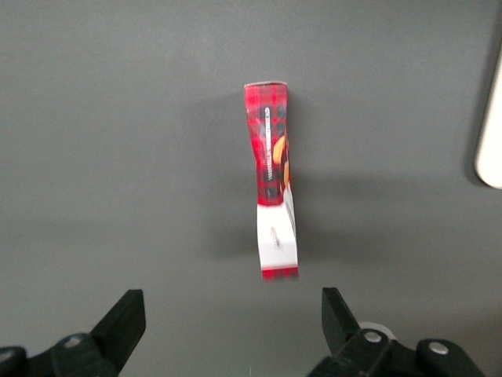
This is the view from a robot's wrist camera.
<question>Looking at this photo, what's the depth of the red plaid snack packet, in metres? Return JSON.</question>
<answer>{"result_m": 0.30}</answer>
